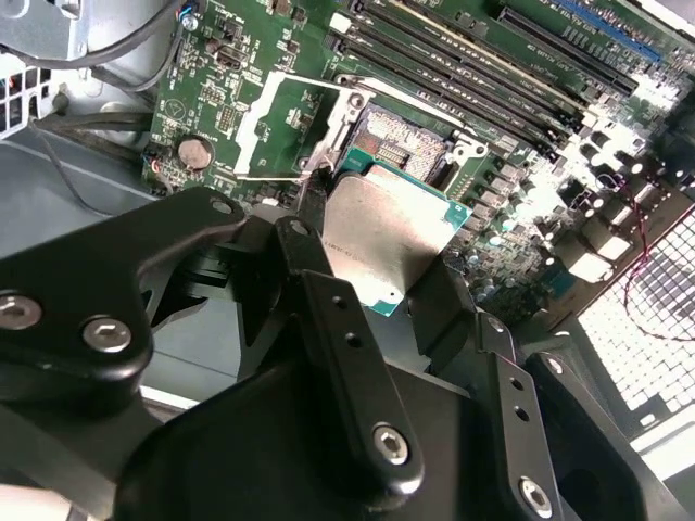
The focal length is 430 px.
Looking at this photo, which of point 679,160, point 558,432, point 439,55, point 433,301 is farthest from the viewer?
point 679,160

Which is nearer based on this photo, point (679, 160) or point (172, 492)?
point (172, 492)

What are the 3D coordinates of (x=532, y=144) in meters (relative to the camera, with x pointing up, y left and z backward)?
(0.069, -0.114, -0.260)

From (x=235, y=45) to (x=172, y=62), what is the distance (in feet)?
0.13

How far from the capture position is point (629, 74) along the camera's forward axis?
238 mm

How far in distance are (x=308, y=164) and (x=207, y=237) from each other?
0.17m

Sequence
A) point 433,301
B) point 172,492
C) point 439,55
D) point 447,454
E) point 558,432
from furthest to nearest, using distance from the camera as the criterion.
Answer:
point 439,55
point 433,301
point 558,432
point 447,454
point 172,492

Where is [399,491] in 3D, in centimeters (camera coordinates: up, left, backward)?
(-3.2, -0.7, -5.9)

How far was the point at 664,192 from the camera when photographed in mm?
263

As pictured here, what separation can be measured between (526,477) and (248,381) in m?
0.05

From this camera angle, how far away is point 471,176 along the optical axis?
0.28 meters

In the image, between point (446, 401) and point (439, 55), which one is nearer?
point (446, 401)

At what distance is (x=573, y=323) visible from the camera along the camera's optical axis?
11.71 inches

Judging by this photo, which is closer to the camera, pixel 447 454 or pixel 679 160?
pixel 447 454

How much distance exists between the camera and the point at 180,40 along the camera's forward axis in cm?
23.5

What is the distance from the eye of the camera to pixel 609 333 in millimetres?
269

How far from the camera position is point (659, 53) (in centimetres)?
22.5

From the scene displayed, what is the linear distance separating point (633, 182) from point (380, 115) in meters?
0.17

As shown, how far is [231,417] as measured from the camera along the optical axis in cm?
6.5

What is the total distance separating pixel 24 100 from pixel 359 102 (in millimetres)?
189

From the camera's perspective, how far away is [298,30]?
0.23 m

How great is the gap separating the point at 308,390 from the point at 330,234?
7.5 cm

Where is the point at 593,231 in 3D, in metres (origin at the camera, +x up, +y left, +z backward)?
(0.018, -0.165, -0.284)
